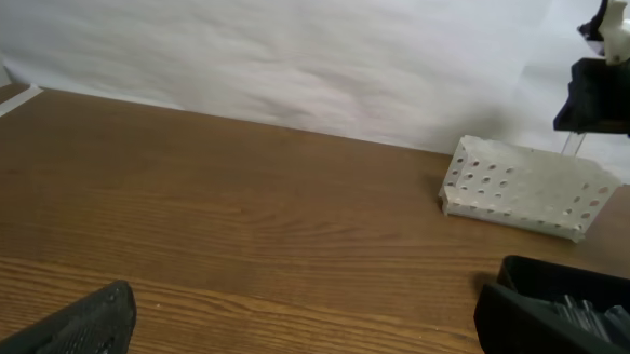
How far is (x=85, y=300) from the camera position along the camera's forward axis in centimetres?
7.9

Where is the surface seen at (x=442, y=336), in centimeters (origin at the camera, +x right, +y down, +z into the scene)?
(10.9, 13.7, 30.4)

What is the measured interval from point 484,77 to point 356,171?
0.265 meters

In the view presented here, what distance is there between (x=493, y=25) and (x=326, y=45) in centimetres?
25.3

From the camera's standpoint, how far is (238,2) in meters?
0.516

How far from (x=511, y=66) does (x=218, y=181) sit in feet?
1.601

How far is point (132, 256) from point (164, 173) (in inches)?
5.97

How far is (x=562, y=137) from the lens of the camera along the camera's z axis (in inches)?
24.32

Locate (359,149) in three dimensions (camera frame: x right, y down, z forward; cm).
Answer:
(7.5, -4.7, 60.2)

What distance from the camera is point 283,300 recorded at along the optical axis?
1.014ft

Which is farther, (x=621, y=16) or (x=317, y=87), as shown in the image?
(x=317, y=87)

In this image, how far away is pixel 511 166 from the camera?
44.6cm

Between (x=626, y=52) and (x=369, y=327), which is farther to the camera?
(x=626, y=52)

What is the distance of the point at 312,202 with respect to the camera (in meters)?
0.448

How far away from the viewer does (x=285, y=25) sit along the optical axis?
1.752 ft

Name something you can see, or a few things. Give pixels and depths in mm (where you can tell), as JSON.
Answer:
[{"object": "thin clear test tube", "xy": [575, 145]}, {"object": "white rack", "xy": [526, 185], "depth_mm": 459}]

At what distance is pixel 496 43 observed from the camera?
54.8 cm

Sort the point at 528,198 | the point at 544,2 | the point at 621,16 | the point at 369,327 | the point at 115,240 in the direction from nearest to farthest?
1. the point at 369,327
2. the point at 115,240
3. the point at 621,16
4. the point at 528,198
5. the point at 544,2
